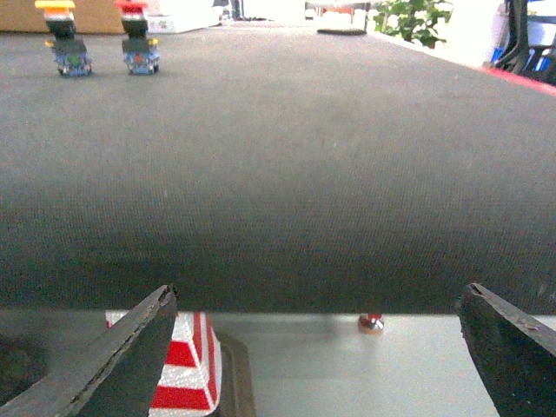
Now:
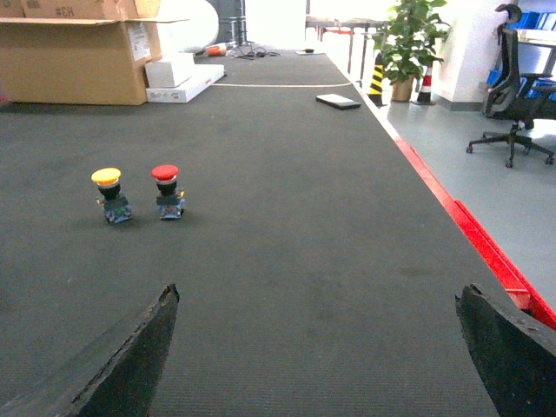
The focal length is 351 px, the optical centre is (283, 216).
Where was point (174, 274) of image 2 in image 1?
[135, 98]
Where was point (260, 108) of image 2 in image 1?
[255, 34]
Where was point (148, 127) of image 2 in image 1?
hidden
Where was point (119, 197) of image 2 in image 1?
[74, 39]
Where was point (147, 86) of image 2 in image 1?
hidden
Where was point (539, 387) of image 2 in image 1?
on the gripper
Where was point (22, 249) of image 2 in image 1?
out of view
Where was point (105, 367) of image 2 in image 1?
on the gripper
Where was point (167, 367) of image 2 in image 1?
[106, 150]
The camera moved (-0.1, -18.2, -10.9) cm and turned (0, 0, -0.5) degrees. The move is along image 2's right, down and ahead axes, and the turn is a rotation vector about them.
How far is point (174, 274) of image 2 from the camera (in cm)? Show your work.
Same point in image 1: (135, 98)
Lens distortion: small
Corrected for the turn = (135, 98) rotated by (0, 0, 0.5) degrees = (136, 97)
Parallax in y = 97 - 274 = -177 px
Pixels from centre = 97 - 216 = -119 px
Depth = (focal length · move down - pixels from centre · move ahead) / parallax = (351 · (-18.2) - (-119) · (-10.9)) / (-177) = (-6388.2 - 1297.1) / (-177) = -7685.3 / (-177) = 43.4 cm
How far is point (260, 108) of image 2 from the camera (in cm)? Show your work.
Same point in image 1: (255, 34)
Lens distortion: small
Corrected for the turn = (255, 34) rotated by (0, 0, 0.5) degrees = (257, 34)
Parallax in y = 34 - 108 = -74 px
Pixels from centre = 34 - 216 = -182 px
Depth = (focal length · move down - pixels from centre · move ahead) / parallax = (351 · (-18.2) - (-182) · (-10.9)) / (-74) = (-6388.2 - 1983.8) / (-74) = -8372 / (-74) = 113.1 cm
